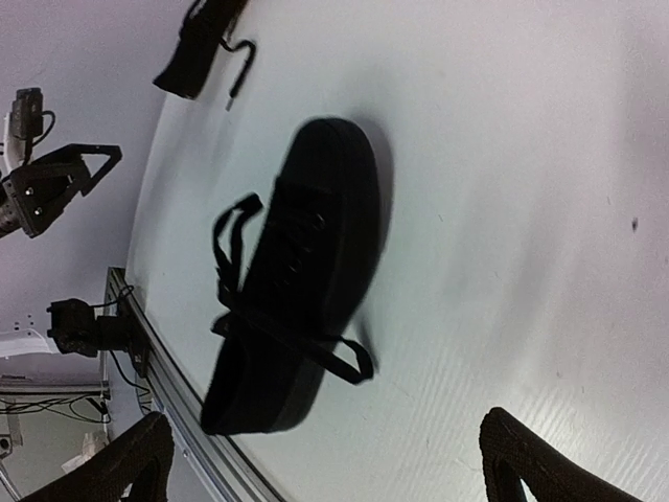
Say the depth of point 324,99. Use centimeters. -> roughly 29.5cm
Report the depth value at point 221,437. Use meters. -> roughly 0.350m
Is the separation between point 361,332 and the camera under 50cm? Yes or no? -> yes
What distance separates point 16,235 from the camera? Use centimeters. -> roughly 52.6cm
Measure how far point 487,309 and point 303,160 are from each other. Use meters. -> roughly 0.147m
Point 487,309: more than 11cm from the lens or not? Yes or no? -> yes
